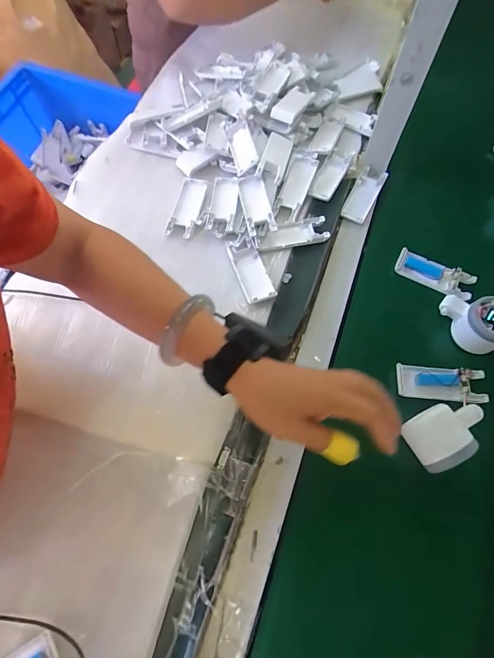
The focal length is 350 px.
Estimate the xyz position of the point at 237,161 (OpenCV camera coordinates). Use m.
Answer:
(-0.014, -0.254, 0.537)

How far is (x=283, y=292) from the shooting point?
0.486m

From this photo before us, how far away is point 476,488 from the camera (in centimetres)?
44.3

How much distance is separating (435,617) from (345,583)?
3.99 inches

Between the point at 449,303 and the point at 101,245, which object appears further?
the point at 449,303

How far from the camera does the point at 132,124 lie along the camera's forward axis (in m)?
0.574

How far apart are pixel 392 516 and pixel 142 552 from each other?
306 mm

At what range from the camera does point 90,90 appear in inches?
30.70

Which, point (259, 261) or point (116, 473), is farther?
point (259, 261)

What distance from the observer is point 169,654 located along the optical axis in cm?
33.1

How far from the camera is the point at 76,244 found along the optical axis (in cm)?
31.4

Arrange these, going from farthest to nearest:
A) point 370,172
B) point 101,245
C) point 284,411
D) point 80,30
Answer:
1. point 80,30
2. point 370,172
3. point 101,245
4. point 284,411

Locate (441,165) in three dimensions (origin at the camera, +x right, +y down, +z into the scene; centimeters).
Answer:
(34.0, -28.6, 61.8)

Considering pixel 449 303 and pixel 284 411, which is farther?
pixel 449 303

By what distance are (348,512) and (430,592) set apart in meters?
0.118

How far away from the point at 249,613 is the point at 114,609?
0.433ft

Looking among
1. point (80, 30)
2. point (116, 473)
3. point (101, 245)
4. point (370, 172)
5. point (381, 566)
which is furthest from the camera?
point (80, 30)

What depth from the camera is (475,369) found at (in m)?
0.440

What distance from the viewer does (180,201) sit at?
557 mm

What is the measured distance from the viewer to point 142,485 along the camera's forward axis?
1.252 ft

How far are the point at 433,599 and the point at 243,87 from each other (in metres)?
0.771

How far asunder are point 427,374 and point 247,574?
1.000ft

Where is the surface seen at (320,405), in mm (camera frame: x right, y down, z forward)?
(57, 60, 274)
